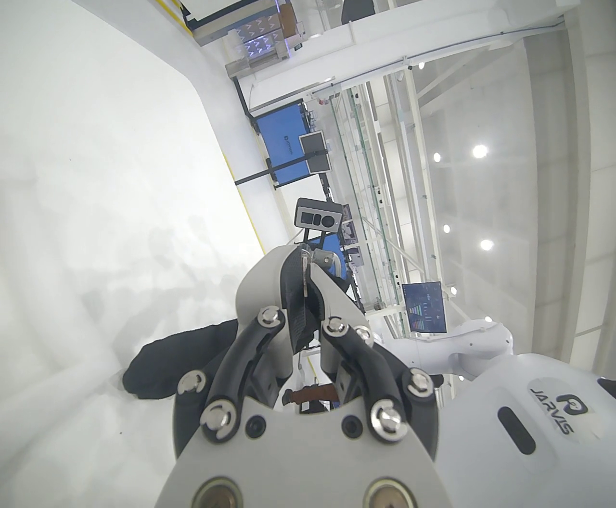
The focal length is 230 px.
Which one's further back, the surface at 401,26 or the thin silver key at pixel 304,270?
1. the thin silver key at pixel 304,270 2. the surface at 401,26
2. the surface at 401,26

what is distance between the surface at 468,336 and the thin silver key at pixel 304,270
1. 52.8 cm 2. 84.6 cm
1. 52.8 cm

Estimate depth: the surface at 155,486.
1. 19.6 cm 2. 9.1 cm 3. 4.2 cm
1. 19.6 cm

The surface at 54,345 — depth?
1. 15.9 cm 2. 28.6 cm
1. 15.9 cm

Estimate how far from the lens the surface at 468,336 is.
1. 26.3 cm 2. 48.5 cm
2. 48.5 cm

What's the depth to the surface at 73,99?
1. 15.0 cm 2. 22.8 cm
2. 22.8 cm

